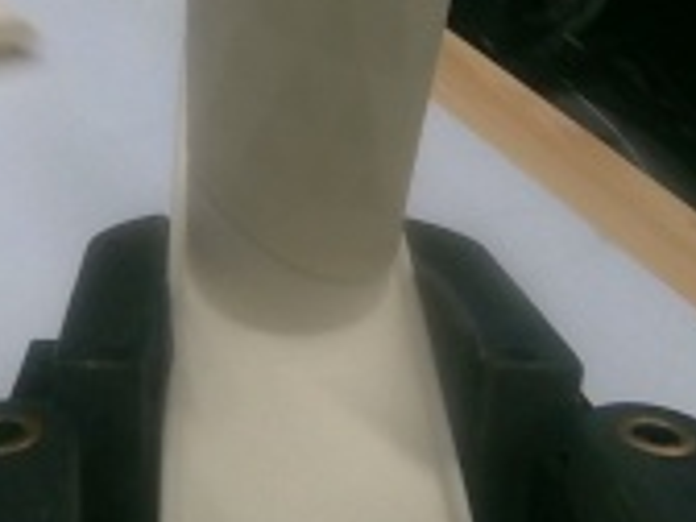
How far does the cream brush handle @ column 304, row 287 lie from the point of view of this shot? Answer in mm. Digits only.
92
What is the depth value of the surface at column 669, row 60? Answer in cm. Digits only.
179.2
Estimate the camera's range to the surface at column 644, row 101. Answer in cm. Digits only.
184.4
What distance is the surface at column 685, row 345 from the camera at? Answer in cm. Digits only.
33.3
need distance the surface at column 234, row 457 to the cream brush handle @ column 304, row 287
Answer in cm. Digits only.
2.0
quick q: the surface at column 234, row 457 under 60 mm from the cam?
nope
